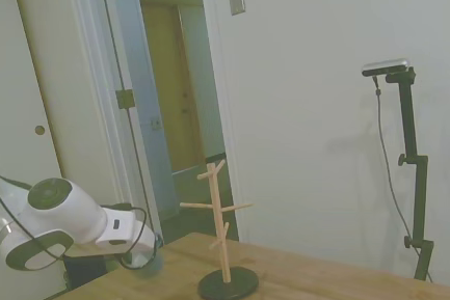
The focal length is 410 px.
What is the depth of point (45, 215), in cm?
68.4
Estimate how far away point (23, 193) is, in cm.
75.8
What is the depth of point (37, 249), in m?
0.70
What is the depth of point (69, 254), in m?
0.89
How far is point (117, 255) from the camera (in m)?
0.93
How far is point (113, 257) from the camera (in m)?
0.94
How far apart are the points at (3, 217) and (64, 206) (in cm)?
12.3
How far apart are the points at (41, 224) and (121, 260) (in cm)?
28.3
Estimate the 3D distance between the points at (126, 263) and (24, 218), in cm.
31.4
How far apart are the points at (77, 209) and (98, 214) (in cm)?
6.5
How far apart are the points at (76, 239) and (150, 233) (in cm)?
15.7
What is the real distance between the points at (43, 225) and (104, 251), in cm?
20.7
